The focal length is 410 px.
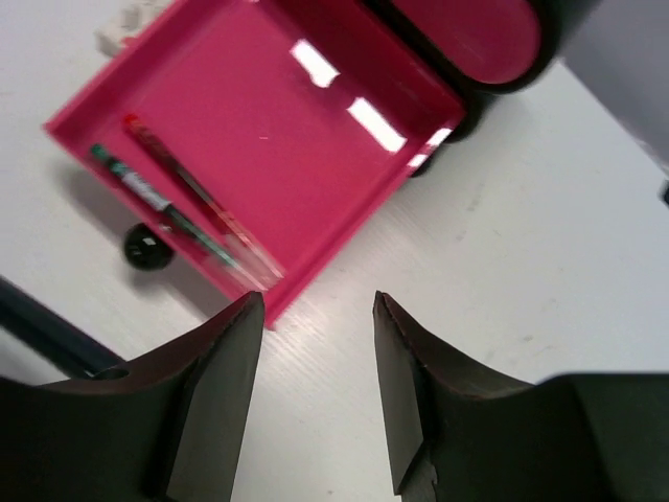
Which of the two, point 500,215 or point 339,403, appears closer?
point 339,403

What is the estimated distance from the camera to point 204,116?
266 mm

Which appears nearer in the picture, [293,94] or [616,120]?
[293,94]

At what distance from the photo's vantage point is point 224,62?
268 mm

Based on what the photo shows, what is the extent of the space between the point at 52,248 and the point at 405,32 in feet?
0.85

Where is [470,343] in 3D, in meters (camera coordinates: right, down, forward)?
(0.112, 0.071, 0.336)

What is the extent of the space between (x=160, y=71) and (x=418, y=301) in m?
0.25

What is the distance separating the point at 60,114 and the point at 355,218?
0.592ft

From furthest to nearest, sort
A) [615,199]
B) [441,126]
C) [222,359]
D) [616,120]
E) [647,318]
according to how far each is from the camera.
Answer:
1. [616,120]
2. [615,199]
3. [647,318]
4. [441,126]
5. [222,359]

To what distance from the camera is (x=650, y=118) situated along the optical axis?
0.47 m

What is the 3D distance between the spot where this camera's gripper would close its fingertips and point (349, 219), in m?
0.13

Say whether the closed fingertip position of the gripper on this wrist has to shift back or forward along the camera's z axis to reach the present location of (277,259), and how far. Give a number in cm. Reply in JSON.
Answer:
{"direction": "forward", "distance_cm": 11.8}

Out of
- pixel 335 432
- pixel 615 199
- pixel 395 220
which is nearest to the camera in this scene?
pixel 335 432

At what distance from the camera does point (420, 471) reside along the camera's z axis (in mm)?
75

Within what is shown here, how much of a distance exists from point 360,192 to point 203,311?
13.4 cm

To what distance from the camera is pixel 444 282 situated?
343mm

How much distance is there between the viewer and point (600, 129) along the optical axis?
0.45m

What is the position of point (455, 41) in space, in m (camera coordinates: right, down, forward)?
(0.066, -0.118, 0.222)

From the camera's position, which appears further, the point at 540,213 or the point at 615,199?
the point at 615,199

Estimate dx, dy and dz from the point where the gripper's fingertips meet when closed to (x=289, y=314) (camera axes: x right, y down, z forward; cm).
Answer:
(-2.7, 2.5, 14.8)

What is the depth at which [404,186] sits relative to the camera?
35.4 centimetres

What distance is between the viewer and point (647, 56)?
429mm

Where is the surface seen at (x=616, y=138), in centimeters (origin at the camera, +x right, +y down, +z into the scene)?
(31.4, -13.2, 45.2)

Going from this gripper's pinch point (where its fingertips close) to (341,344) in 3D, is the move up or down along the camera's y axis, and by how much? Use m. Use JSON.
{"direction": "down", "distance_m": 0.048}

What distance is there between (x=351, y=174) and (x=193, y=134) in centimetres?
10.6

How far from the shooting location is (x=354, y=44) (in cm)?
27.4
